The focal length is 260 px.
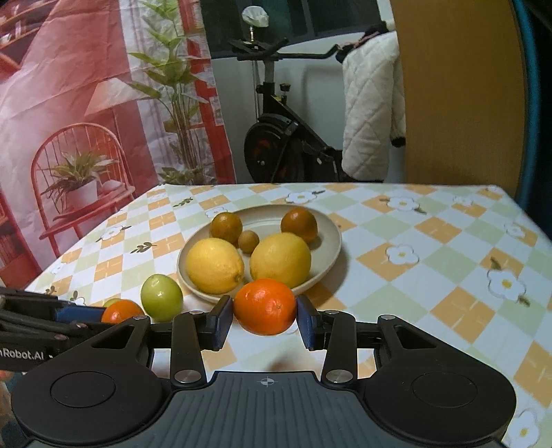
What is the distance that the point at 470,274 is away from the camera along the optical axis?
0.712 ft

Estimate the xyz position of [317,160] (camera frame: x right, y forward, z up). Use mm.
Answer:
(203, 938, 310)

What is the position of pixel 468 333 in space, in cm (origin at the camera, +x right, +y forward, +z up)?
(18.0, 16.3, -8.1)

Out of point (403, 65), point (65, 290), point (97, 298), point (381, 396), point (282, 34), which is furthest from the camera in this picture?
point (282, 34)

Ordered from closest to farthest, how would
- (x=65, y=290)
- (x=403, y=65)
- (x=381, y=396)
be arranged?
1. (x=381, y=396)
2. (x=65, y=290)
3. (x=403, y=65)

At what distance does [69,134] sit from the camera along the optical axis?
27.75 inches

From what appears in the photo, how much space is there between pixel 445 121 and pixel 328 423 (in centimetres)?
63.4

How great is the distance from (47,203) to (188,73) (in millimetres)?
808

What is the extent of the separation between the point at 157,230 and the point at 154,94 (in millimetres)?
778

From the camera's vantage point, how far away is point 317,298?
9.75 inches

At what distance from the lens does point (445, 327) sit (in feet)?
0.583

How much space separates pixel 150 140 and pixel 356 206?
91.4cm

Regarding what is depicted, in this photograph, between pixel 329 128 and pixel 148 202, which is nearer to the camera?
pixel 148 202

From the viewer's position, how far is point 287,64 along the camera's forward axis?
4.191 ft

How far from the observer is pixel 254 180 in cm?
167.3

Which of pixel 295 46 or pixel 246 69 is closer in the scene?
pixel 295 46

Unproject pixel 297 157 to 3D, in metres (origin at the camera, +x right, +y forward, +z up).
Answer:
(0.164, 1.239, 0.420)

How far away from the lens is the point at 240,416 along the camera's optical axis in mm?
43

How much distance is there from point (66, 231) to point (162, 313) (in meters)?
0.914

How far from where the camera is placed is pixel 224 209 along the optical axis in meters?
0.467

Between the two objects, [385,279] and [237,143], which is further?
[237,143]

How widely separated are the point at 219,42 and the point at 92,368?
1.936 metres

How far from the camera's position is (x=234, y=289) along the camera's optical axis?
262 millimetres
